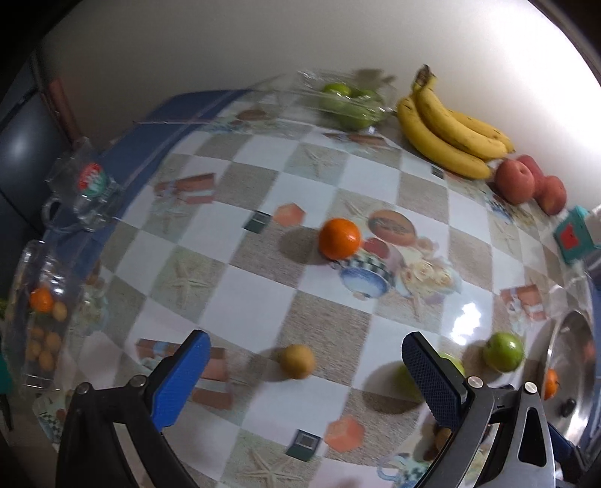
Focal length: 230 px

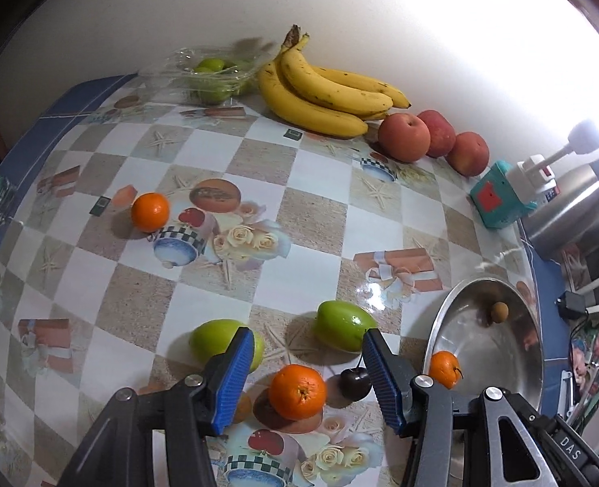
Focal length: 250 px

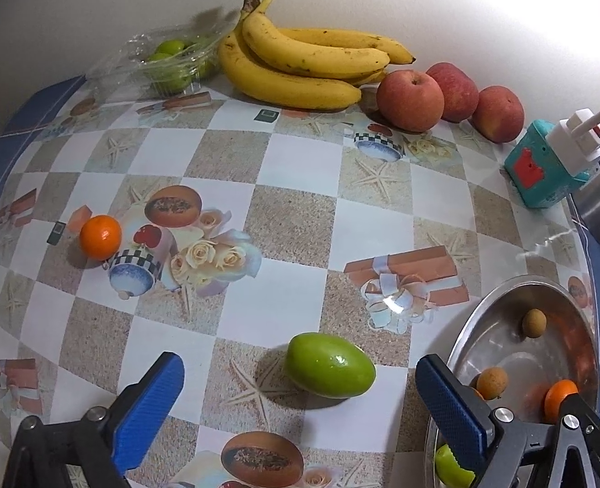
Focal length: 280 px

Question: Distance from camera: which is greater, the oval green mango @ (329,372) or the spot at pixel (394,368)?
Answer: The spot at pixel (394,368).

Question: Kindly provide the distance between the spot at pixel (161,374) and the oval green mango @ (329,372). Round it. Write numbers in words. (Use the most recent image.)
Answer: Three inches.

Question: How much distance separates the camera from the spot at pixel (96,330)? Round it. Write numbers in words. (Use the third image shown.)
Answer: Six inches.

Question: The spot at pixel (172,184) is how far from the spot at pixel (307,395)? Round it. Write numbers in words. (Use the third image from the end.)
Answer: Eleven inches.

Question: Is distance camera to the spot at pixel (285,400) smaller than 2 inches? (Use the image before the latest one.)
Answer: No.

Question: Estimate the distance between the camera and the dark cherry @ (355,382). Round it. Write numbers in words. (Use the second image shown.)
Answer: Six inches.

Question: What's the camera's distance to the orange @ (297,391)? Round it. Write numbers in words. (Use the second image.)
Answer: Five inches.

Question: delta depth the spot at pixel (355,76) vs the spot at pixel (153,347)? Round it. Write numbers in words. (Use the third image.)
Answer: Three inches.

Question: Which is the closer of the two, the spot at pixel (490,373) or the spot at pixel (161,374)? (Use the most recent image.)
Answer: The spot at pixel (161,374).

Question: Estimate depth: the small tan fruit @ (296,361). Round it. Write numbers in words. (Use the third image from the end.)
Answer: Six inches.

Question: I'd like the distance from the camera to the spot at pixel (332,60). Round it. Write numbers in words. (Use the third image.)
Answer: Nine inches.

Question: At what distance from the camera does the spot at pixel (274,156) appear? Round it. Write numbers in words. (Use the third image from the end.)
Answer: Ten inches.

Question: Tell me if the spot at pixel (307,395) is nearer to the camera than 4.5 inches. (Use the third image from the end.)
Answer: No.

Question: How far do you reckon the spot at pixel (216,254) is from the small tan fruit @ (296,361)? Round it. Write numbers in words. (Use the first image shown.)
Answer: Five inches.

